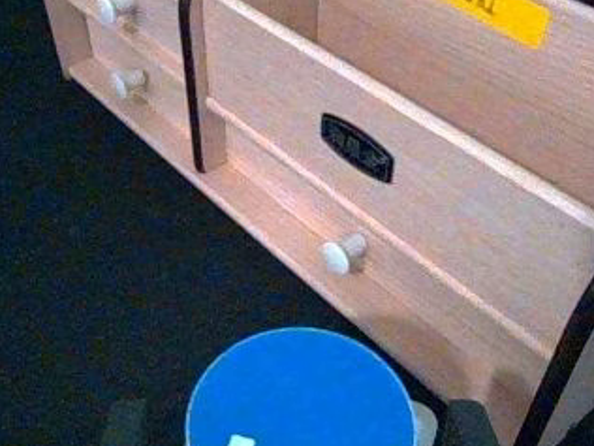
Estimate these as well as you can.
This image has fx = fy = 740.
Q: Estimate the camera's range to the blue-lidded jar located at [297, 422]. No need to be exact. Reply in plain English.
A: Estimated at 0.17 metres.
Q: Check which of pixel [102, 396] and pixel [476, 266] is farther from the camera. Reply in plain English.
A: Pixel [102, 396] is deeper.
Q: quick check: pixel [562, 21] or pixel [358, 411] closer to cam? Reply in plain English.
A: Pretty sure it's pixel [358, 411].
